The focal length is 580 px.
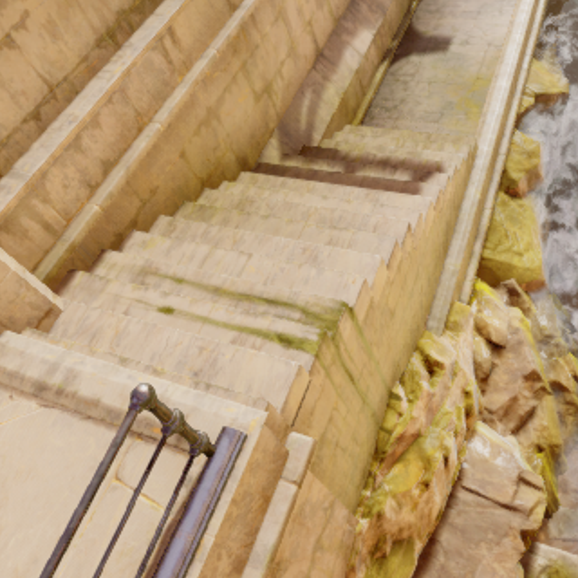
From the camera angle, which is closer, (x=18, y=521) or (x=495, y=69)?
(x=18, y=521)

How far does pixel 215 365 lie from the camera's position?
176 inches

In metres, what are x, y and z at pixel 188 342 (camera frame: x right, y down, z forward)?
(-0.72, 0.35, 4.64)

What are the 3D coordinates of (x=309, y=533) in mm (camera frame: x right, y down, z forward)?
(204, 1826, 4916)

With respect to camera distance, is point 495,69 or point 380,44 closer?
point 495,69

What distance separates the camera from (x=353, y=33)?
30.7 ft

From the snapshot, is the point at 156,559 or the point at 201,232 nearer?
the point at 156,559

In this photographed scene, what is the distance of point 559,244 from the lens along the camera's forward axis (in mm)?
9705

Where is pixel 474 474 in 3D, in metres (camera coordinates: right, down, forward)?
(2.17, 2.07, 6.95)

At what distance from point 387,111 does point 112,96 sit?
5.38m

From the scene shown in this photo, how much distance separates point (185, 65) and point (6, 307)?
319 cm

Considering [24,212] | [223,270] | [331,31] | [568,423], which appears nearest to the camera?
[24,212]

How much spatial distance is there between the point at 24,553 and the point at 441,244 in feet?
17.6

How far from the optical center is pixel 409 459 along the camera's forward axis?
21.0 feet

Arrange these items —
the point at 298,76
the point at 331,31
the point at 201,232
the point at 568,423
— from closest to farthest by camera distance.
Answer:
the point at 201,232
the point at 568,423
the point at 298,76
the point at 331,31

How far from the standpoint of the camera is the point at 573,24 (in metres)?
12.6

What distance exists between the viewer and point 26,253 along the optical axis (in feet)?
17.4

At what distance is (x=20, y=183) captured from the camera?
5036 millimetres

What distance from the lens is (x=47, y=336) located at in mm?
4813

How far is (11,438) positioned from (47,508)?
61 cm

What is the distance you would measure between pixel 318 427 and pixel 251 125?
4451 mm

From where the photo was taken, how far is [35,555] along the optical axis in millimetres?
3804

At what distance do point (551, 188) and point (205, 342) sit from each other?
8143mm
